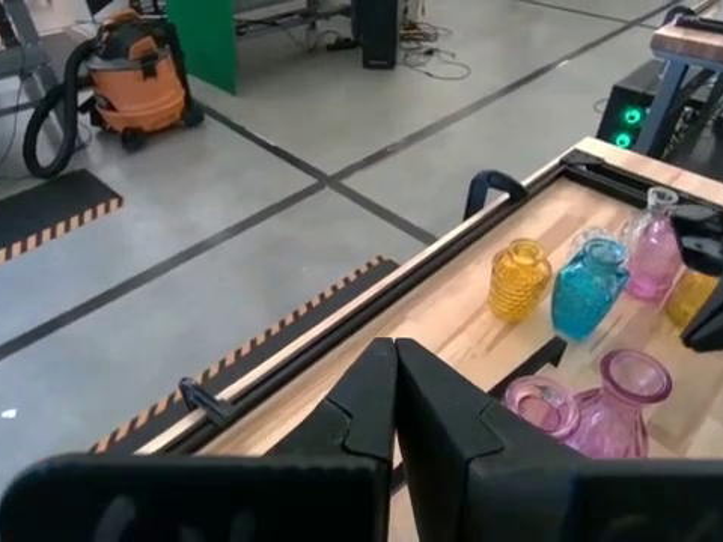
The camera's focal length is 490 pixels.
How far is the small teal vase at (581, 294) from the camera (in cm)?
60.7
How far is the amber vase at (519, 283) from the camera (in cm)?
64.3
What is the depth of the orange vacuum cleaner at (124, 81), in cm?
264.5
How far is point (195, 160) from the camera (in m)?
2.690
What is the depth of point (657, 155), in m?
2.002
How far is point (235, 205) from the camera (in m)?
2.367
